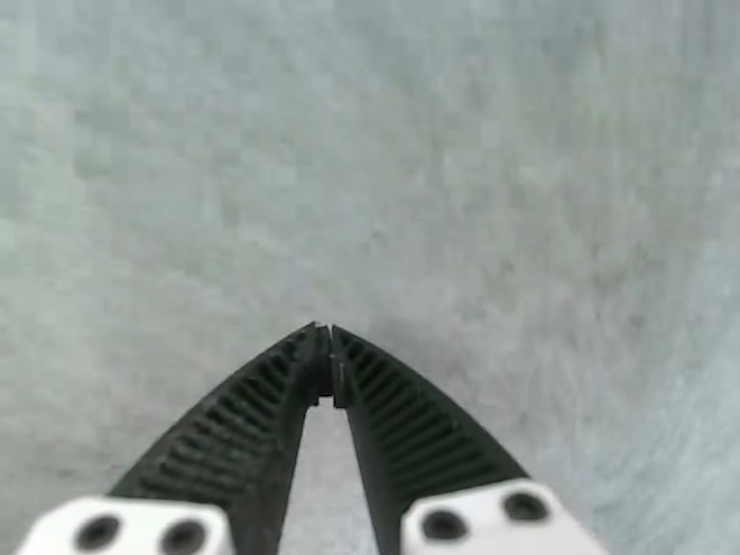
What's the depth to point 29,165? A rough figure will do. about 0.12 meters
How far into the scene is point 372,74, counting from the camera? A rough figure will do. about 0.12 meters
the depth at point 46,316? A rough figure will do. about 0.14 meters
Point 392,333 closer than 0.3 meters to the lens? yep
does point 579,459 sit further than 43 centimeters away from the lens nope
